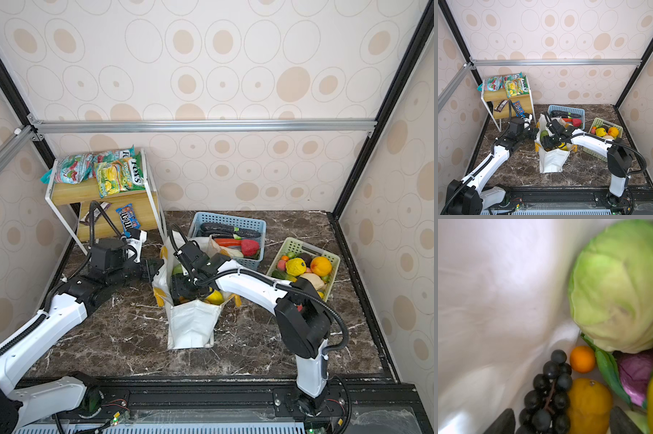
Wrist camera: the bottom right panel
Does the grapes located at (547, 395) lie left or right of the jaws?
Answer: Pretty sure it's left.
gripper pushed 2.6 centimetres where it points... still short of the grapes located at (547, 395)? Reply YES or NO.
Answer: YES
